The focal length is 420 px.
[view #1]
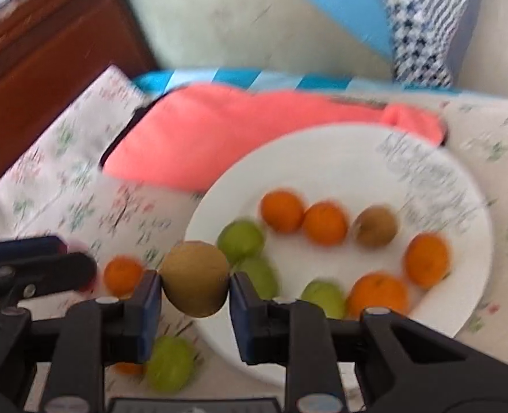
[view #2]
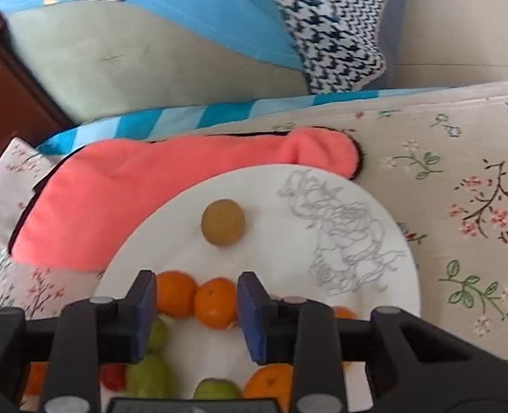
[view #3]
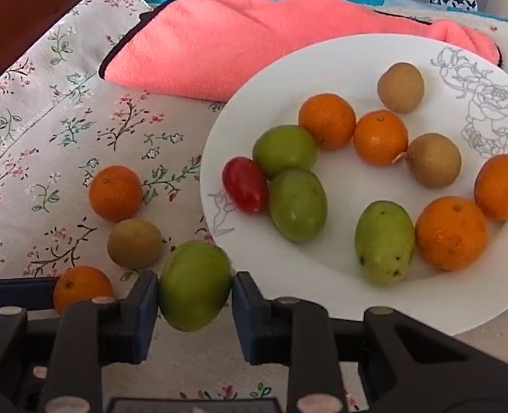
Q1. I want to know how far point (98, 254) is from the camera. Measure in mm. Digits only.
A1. 238

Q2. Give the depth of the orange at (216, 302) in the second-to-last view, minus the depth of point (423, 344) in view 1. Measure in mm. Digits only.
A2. 150

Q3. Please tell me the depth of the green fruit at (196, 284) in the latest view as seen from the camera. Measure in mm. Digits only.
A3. 132

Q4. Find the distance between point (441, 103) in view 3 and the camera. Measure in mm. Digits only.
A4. 243

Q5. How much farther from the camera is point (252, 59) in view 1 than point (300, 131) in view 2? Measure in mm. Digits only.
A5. 181

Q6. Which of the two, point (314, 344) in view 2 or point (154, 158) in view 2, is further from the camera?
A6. point (154, 158) in view 2

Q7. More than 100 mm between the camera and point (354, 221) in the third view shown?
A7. yes

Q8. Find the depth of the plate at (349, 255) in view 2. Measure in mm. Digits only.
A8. 237

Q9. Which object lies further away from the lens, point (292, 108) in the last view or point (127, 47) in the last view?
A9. point (127, 47) in the last view

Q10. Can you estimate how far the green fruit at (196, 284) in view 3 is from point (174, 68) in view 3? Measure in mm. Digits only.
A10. 212

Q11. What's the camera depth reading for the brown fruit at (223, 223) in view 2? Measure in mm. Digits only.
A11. 269

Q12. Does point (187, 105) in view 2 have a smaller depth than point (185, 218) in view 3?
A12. no

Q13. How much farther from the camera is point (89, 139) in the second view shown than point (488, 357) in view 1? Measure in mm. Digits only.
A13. 382

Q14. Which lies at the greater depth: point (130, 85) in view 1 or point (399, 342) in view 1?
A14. point (130, 85) in view 1

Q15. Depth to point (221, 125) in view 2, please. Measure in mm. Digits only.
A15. 369

